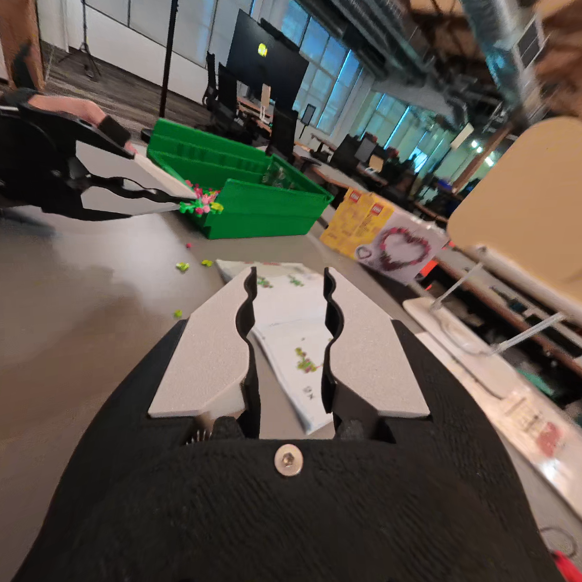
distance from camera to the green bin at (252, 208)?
That's 15.3 inches.

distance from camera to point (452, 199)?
That's 188.7 inches.

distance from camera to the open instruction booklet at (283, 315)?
That's 12.5 inches.

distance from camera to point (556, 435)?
That's 15.6 inches.

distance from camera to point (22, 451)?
That's 5.5 inches.

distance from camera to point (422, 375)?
That's 2.8 inches.

